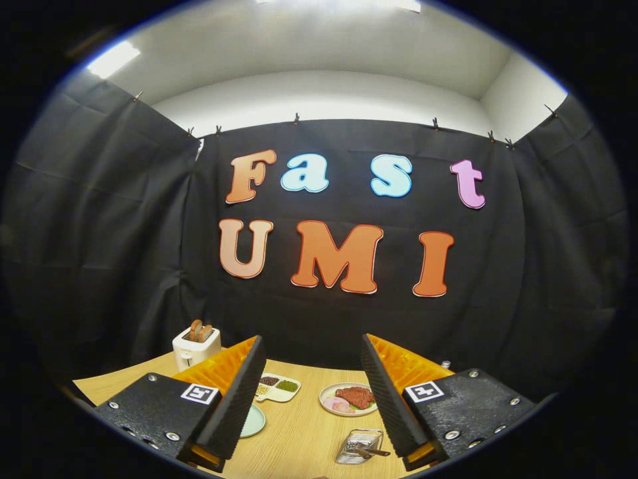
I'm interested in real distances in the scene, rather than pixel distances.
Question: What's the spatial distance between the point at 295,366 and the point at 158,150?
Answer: about 144.6 cm

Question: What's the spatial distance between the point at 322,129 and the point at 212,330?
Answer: about 115.8 cm

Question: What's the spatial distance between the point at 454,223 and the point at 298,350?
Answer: about 93.9 cm

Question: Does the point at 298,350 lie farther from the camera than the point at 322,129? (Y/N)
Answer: N

